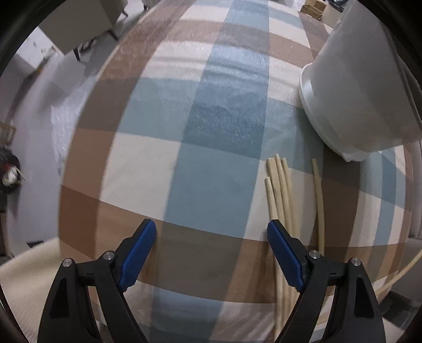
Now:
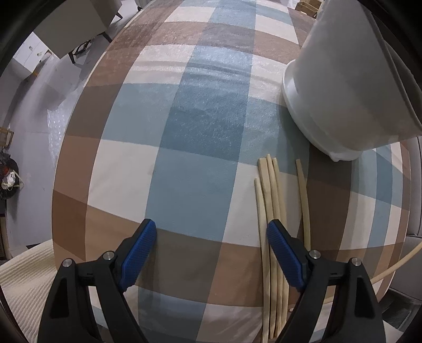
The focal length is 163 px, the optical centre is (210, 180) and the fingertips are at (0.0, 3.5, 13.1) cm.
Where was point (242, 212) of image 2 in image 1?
[262, 209]
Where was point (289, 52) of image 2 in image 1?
[302, 55]
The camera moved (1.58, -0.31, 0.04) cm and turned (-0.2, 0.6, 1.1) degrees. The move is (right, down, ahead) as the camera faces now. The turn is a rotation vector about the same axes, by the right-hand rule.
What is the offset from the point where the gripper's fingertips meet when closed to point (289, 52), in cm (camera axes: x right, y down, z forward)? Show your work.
In image 1: (302, 55)
Lens distortion: too large to triangulate
Depth by eye ≈ 13.6 cm
Right of the camera ≈ 9.8 cm
Down from the camera ≈ -15.8 cm
From the fingertips = (right, down, depth) - fingertips = (9.8, -15.8, 13.6) - (0.0, 3.5, 13.1) = (9.8, -19.3, 0.5) cm
Would the fingertips close on that exact spot? no
